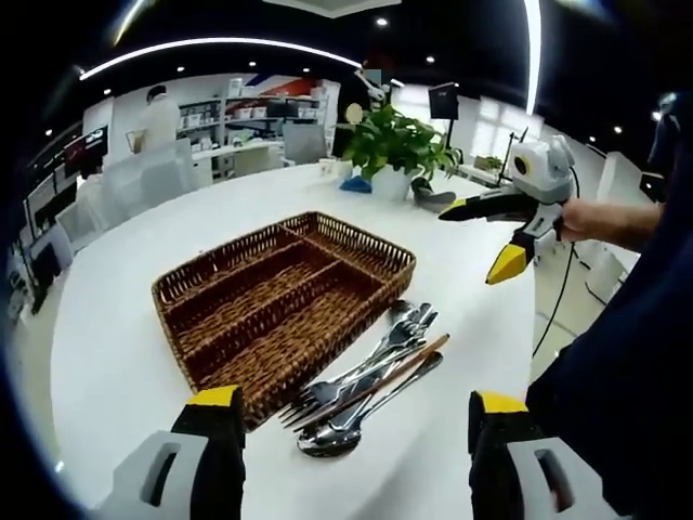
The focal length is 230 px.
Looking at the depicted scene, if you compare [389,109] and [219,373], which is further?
[389,109]

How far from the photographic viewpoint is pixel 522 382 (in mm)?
238

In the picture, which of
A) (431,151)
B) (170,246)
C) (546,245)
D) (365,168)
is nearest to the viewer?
(546,245)

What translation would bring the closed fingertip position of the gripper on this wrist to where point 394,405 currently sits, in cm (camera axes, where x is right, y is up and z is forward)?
(4.0, -8.2, 8.9)

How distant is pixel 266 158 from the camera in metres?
2.522

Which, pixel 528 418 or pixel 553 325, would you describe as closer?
pixel 528 418

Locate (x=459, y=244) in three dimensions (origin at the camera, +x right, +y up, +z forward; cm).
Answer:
(26.1, 9.3, 54.8)

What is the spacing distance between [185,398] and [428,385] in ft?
0.916

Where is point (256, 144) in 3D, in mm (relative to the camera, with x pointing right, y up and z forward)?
(-1400, 1842, 2482)

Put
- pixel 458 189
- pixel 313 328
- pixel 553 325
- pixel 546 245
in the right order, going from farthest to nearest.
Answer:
pixel 553 325, pixel 458 189, pixel 313 328, pixel 546 245

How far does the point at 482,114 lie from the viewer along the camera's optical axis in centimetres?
347.5

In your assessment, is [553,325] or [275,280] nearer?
[275,280]

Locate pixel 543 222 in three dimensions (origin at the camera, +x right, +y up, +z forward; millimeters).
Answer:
(194, 61, 178)

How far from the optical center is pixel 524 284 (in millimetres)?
441

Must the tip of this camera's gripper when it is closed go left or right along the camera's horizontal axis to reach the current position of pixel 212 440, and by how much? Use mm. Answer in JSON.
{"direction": "left", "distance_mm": 50}

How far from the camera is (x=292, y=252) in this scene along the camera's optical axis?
0.359m

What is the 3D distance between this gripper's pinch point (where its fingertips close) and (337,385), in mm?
113

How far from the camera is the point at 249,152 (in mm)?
2478

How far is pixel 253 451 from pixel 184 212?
0.714 meters

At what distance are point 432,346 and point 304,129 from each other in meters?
2.292

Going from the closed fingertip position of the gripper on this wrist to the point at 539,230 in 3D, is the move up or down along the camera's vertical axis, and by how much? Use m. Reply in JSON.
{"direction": "up", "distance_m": 0.101}

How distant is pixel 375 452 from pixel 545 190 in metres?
0.320

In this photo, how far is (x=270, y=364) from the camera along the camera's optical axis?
9.02 inches

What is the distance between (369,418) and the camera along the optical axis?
0.199 m

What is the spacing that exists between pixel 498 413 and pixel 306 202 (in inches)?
27.21

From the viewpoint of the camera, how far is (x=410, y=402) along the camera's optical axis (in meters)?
0.218

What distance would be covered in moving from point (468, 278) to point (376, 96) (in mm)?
1448
